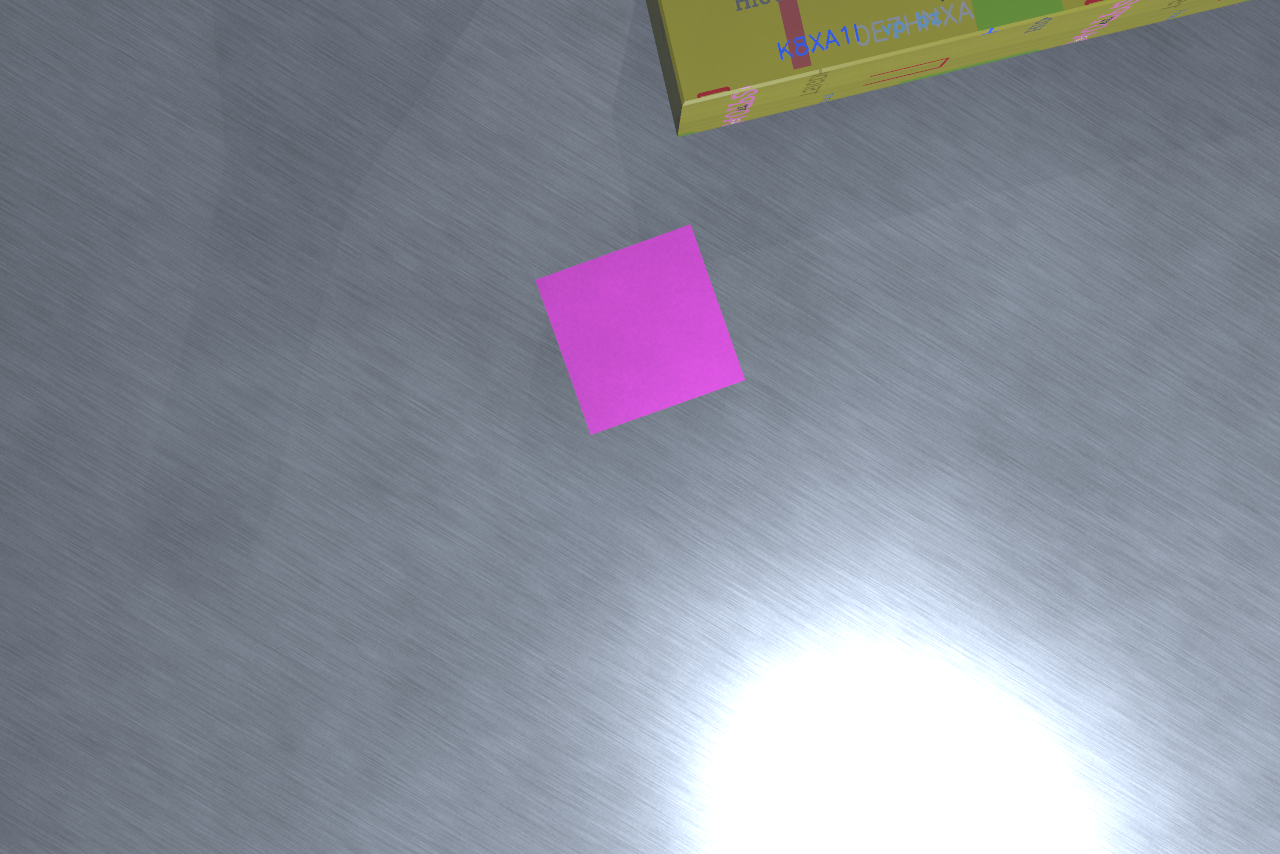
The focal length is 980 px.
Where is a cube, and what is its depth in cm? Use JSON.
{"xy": [640, 329], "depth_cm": 24.8}
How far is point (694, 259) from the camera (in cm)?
24.7
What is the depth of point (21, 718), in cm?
29.4
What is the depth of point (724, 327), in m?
0.248
